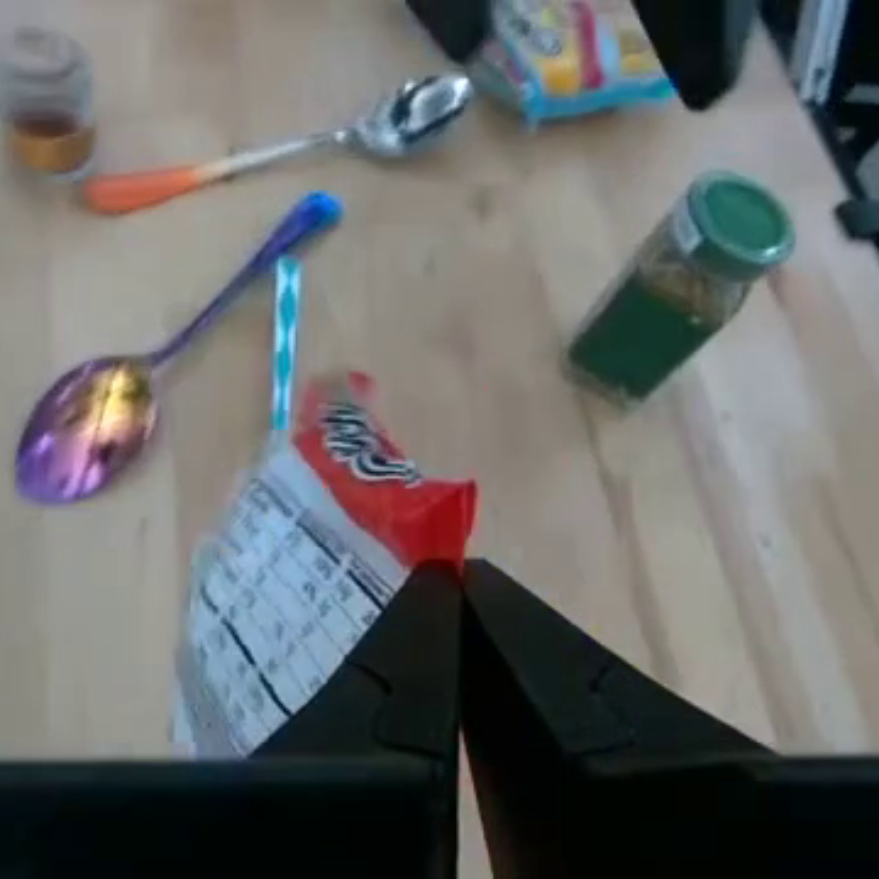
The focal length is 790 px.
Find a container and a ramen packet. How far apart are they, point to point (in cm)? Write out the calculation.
Container: pixel (716, 245), depth ≈ 28.7 cm
Ramen packet: pixel (335, 521), depth ≈ 13.3 cm
Offset across the image ≈ 15.7 cm
Depth offset = 28.7 - 13.3 = 15.4 cm
Total distance = √(offset across the image² + depth offset²) = √(15.7² + 15.4²) = 22.0 cm
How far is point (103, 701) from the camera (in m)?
0.270
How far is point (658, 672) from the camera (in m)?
0.323
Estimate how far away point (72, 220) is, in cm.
35.0
